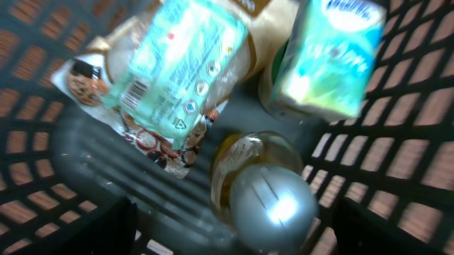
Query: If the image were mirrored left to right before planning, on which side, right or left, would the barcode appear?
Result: right
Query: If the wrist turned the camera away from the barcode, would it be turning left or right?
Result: right
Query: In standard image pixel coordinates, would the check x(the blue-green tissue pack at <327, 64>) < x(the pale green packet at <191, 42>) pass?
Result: no
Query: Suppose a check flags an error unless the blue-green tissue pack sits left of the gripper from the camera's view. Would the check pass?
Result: no
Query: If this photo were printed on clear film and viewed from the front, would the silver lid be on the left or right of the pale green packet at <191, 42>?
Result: right
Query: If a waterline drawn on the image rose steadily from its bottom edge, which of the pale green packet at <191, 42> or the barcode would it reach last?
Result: the pale green packet
